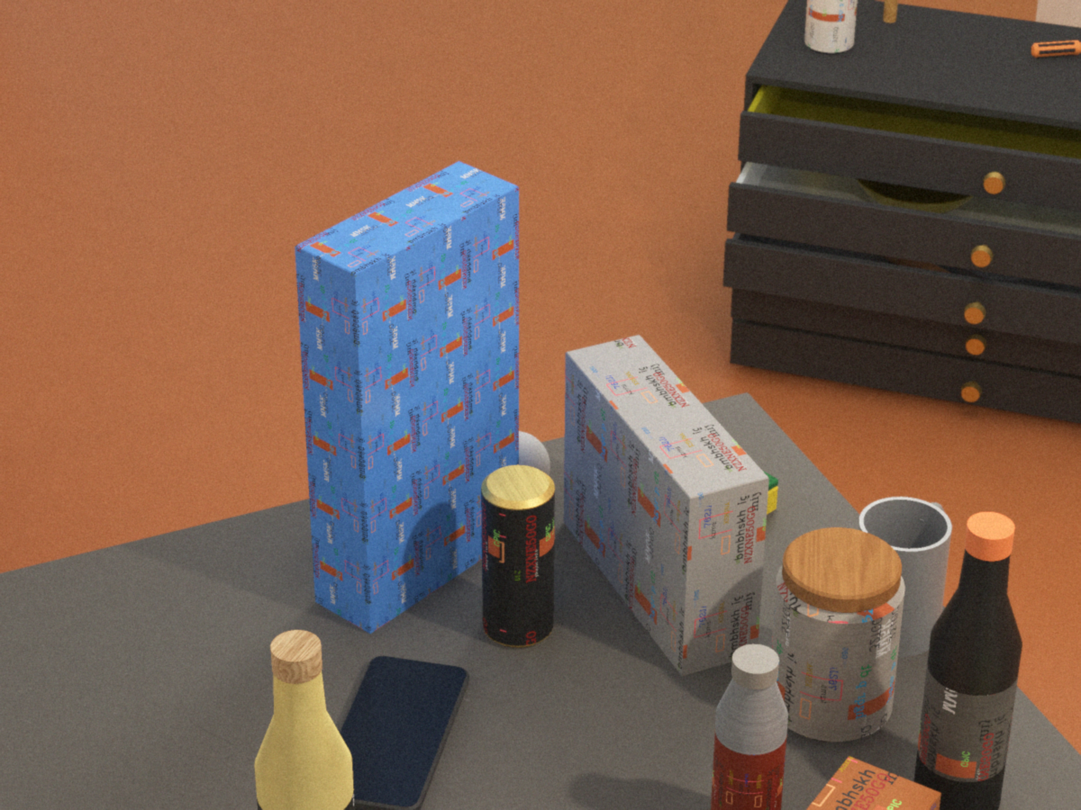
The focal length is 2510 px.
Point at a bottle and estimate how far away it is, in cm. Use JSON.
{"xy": [750, 734], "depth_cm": 161.9}
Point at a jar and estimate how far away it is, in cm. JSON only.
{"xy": [838, 633], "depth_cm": 171.2}
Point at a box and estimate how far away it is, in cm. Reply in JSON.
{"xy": [664, 502], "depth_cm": 178.9}
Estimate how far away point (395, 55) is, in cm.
432.7
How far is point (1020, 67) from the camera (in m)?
3.34
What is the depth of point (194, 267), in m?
3.72
